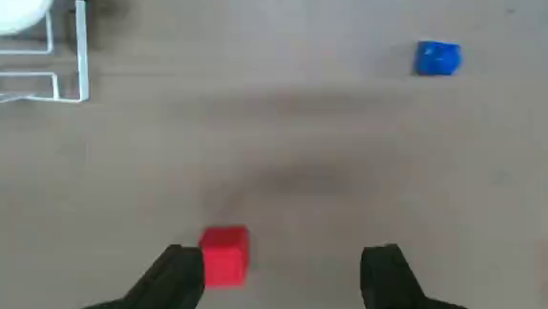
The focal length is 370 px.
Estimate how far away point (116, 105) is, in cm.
40.4
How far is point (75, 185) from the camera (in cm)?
42.4
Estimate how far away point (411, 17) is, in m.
0.390
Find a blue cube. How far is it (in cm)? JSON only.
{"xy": [438, 58], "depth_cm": 36.6}
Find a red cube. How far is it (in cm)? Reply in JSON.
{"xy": [224, 256], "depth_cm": 39.1}
